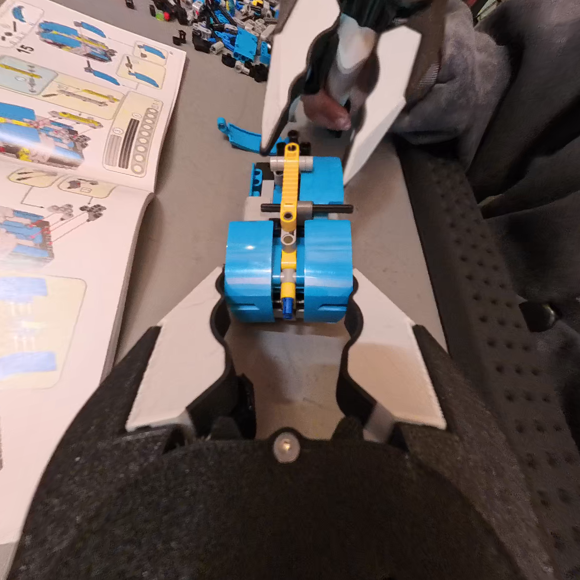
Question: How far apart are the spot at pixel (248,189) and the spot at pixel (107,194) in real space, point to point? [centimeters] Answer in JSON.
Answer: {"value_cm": 10.1}

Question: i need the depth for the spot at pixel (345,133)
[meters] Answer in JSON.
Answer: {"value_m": 0.298}

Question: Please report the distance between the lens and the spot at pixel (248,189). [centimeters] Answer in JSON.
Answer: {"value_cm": 20.9}

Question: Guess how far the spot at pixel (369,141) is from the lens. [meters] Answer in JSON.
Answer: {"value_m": 0.149}

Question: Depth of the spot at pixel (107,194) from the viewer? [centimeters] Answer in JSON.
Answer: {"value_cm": 14.7}

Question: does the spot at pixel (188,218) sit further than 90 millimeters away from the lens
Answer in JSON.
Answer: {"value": true}

